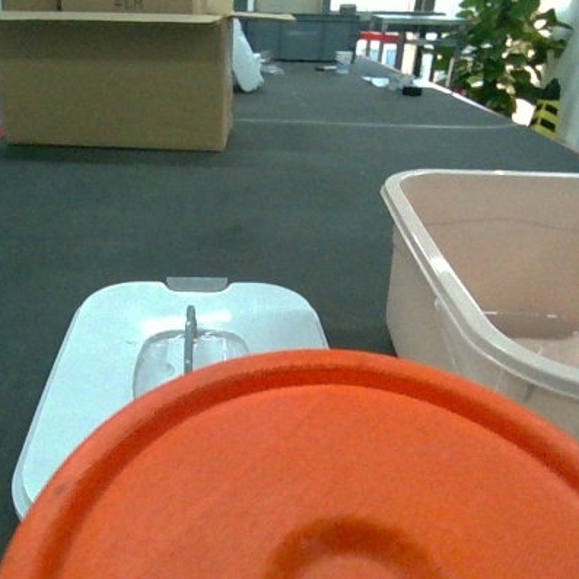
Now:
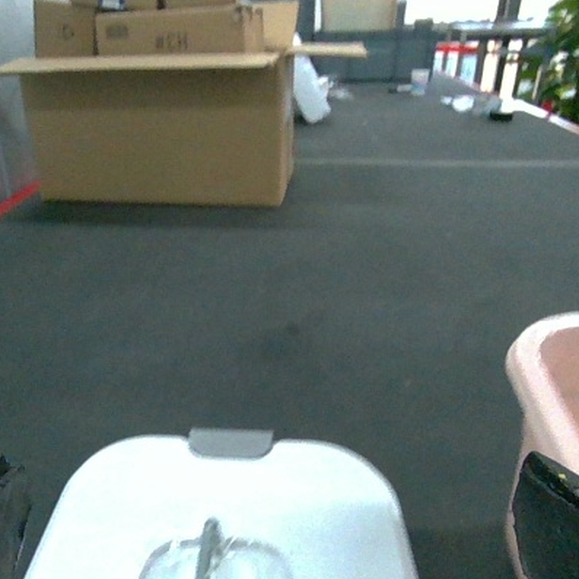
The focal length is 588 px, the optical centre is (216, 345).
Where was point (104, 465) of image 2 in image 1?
[105, 297]
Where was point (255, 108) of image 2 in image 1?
[201, 63]
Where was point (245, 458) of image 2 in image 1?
[209, 292]
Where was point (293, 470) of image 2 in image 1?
[244, 297]
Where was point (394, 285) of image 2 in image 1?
[317, 202]
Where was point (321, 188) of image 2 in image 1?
[257, 139]
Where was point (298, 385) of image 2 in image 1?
[244, 259]
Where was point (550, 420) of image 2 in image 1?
[401, 204]
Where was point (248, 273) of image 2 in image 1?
[199, 194]
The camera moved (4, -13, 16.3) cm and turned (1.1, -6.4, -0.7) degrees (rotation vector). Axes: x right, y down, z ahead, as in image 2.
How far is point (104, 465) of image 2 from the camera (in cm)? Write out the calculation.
In image 1: (105, 297)
Lens distortion: small
Corrected for the turn = (105, 297) rotated by (-1.1, 6.4, 0.7) degrees = (173, 308)
Disparity in y = 308 - 465 = -157 px
Pixels from centre = 308 - 345 = -37 px
Depth = (focal length * move down - pixels from centre * move ahead) / disparity = (588 * (-13) - (-37) * 16.3) / (-157) = (-7644 - (-603.1)) / (-157) = -7040.9 / (-157) = 44.8 cm
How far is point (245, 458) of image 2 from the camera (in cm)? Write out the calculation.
In image 1: (209, 292)
Lens distortion: small
Corrected for the turn = (209, 292) rotated by (-1.1, 6.4, 0.7) degrees = (275, 303)
Disparity in y = 303 - 458 = -155 px
Pixels from centre = 303 - 345 = -42 px
Depth = (focal length * move down - pixels from centre * move ahead) / disparity = (588 * (-13) - (-42) * 16.3) / (-155) = (-7644 - (-684.6)) / (-155) = -6959.4 / (-155) = 44.9 cm
